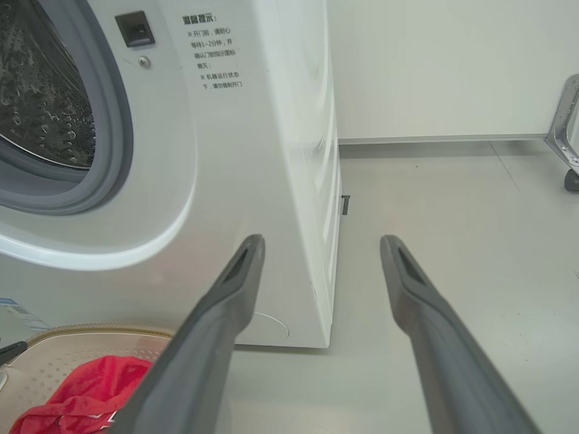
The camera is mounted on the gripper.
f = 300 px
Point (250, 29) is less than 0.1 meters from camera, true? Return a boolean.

False

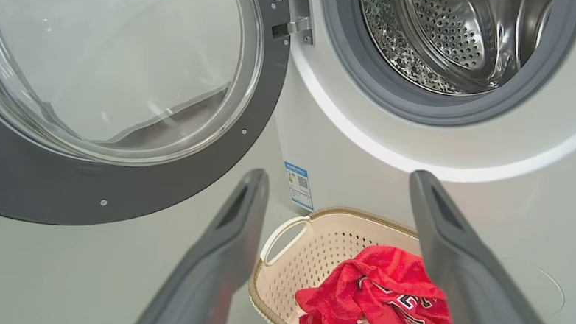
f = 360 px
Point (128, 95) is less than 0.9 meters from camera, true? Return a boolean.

True

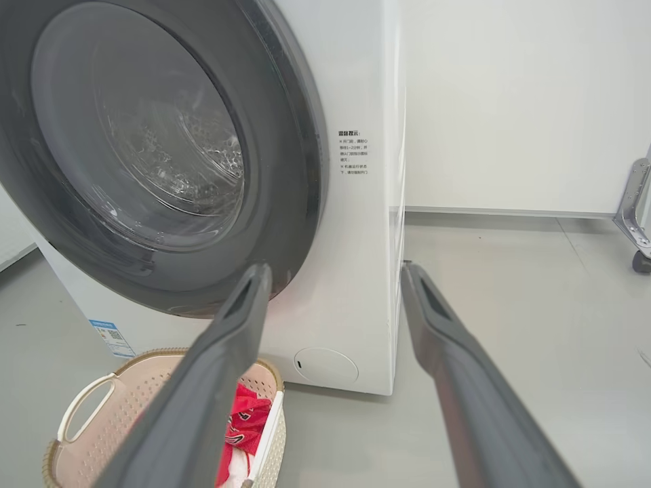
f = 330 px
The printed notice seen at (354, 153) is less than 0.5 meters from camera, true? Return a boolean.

True

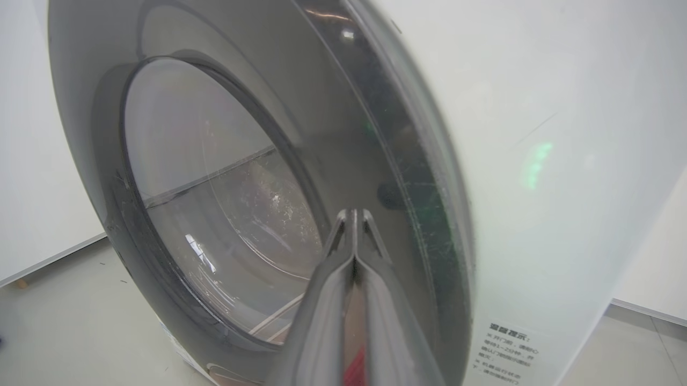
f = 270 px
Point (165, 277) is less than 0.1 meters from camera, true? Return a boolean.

False

